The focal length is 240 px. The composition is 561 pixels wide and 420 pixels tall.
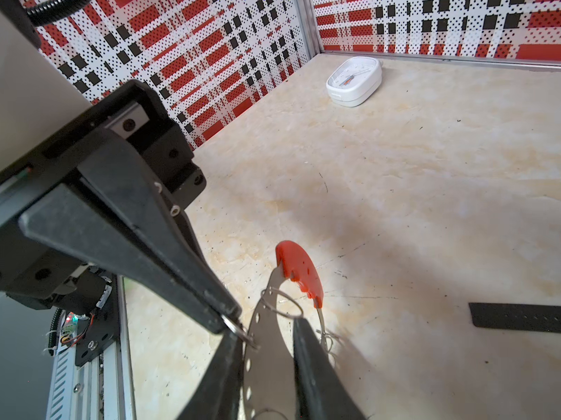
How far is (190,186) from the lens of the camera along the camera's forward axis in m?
0.147

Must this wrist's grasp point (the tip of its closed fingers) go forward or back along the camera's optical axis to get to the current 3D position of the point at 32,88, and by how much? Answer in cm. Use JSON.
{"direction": "back", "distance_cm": 1.8}

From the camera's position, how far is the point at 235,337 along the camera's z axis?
0.082 meters

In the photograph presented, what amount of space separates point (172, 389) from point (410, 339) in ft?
0.886

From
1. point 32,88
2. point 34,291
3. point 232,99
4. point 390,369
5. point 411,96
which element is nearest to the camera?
point 32,88

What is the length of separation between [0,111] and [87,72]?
0.586 metres

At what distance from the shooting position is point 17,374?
379 mm

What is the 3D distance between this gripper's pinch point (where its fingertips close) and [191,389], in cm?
24.9

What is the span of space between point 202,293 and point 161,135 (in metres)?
0.081

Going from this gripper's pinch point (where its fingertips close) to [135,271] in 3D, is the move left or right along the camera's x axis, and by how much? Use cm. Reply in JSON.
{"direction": "left", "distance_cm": 4.6}

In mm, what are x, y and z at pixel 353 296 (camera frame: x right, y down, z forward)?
(80, 91, 270)

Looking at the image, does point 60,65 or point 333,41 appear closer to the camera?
point 60,65

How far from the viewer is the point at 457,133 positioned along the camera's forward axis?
353mm

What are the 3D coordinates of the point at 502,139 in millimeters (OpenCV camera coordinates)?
(287, -87, 322)

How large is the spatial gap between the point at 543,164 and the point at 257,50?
2.151 feet

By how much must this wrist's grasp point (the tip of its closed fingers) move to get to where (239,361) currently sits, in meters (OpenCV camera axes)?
(-0.007, -0.001, -0.015)

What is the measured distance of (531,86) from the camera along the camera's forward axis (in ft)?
1.173

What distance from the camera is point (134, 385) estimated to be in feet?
0.981

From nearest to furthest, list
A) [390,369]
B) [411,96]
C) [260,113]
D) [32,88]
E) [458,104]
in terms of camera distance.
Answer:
[32,88]
[390,369]
[458,104]
[411,96]
[260,113]

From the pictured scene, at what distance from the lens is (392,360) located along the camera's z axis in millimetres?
227

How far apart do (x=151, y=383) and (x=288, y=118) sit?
51.2 cm

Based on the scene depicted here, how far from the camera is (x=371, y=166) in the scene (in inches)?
14.66

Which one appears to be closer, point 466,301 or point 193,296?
point 193,296

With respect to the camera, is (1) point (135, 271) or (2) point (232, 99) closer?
(1) point (135, 271)

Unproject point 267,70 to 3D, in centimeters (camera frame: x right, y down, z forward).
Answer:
(-4.3, -40.2, 71.2)

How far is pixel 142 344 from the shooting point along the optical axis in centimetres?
33.0
